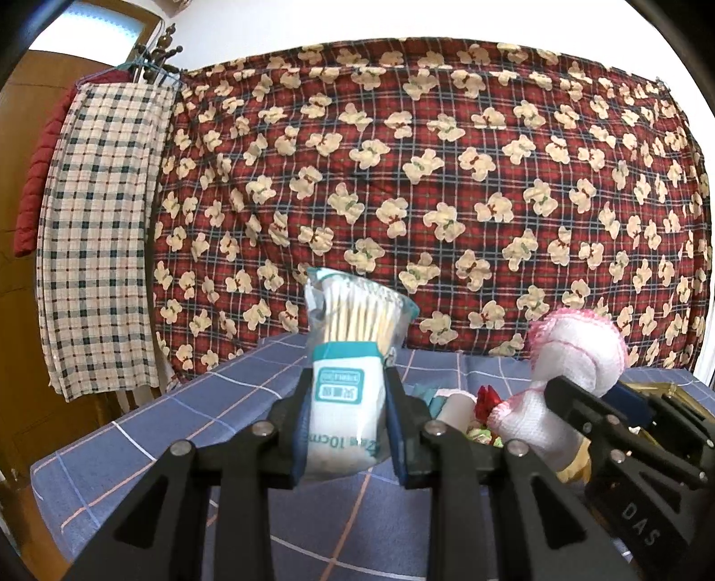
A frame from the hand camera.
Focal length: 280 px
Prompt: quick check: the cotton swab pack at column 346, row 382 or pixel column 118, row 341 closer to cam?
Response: The cotton swab pack at column 346, row 382.

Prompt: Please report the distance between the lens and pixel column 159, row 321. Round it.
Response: ~0.65 metres.

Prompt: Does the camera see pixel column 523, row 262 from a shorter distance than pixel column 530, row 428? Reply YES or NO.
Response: NO.

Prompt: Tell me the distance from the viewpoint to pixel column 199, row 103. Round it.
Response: ~0.59 metres.

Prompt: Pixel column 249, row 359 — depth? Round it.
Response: ~0.44 metres.

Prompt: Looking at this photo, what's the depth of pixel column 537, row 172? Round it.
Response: ~0.41 metres.

